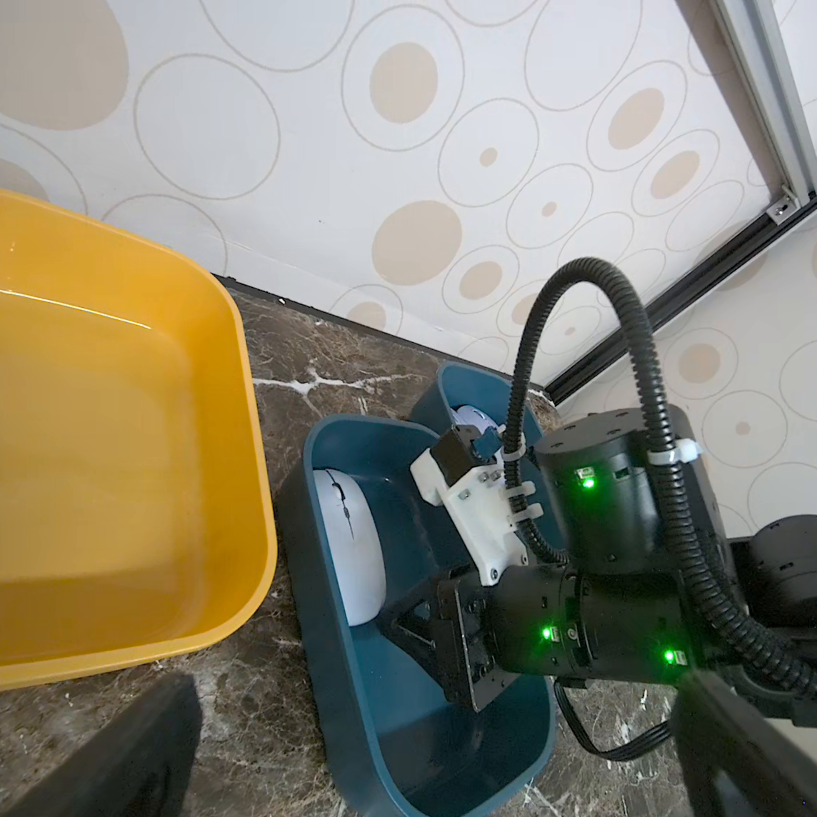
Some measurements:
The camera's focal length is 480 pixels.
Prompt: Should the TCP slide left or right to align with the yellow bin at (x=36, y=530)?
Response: Left

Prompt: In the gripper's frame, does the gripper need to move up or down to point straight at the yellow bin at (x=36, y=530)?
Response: Down

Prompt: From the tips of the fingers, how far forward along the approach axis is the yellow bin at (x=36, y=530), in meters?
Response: Approximately 0.13 meters

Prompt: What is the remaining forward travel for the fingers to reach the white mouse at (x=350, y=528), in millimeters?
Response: Approximately 218 millimeters

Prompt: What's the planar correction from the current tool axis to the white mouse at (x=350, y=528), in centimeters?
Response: Left: 6 centimeters, down: 13 centimeters

